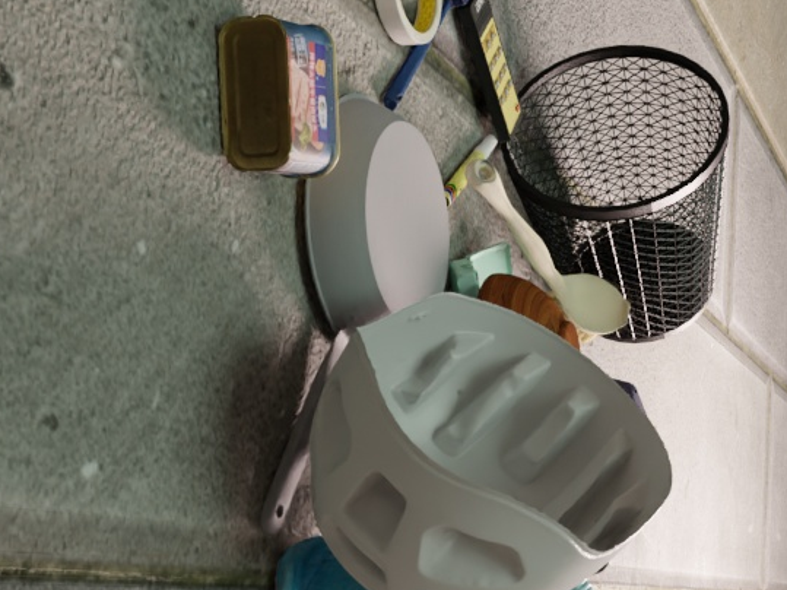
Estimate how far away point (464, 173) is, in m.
1.185
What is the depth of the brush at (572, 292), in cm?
121.8
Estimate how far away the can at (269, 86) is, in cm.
85.0
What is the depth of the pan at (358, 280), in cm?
96.9
